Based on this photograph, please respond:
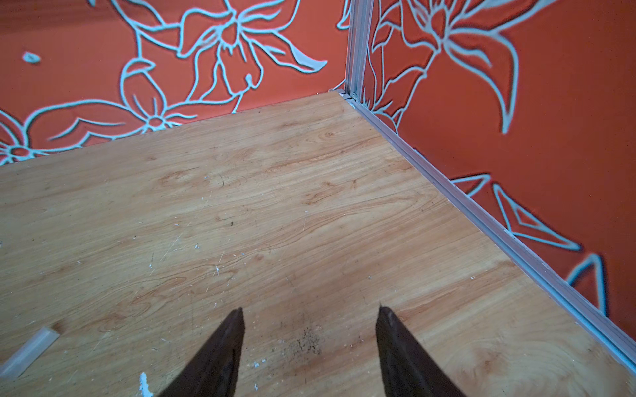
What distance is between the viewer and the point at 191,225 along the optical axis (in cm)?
29.3

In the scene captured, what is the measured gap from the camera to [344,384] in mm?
183

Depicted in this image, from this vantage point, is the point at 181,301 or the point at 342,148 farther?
the point at 342,148

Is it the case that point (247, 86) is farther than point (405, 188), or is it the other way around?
point (247, 86)

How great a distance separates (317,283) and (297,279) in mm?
22

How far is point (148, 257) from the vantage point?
26.4 cm

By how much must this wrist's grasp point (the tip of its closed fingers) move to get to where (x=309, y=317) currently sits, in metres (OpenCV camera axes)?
(0.000, 0.064, 0.122)

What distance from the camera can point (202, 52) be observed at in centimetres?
42.6

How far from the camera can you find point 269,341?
205 millimetres

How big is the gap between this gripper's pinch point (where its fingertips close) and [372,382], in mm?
141

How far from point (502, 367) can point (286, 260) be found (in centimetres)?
21.0

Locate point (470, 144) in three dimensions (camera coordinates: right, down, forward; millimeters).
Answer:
(248, -69, 344)

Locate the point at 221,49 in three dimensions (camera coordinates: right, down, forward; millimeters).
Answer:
(-174, -261, 434)

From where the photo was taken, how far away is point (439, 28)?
33.9 centimetres

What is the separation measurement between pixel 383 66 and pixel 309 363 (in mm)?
507

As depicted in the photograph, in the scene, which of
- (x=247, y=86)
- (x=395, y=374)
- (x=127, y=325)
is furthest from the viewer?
(x=247, y=86)

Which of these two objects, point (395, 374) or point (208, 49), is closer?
point (395, 374)

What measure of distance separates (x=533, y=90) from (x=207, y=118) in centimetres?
55.1

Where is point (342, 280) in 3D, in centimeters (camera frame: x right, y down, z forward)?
(3.4, 8.8, 23.9)

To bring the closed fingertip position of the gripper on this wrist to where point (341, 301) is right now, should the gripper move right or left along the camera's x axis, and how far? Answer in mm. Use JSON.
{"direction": "right", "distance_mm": 32}

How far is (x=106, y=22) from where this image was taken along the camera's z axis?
0.355 m

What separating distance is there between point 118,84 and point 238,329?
51.6 centimetres

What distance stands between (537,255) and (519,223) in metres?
0.042

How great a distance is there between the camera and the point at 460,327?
20.7 cm

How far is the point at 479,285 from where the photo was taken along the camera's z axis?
230 millimetres

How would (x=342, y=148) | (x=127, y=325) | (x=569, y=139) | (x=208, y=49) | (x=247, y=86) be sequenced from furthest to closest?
(x=247, y=86), (x=208, y=49), (x=342, y=148), (x=569, y=139), (x=127, y=325)

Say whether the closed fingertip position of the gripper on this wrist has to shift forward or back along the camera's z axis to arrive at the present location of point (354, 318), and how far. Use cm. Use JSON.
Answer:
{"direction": "forward", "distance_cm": 12.0}
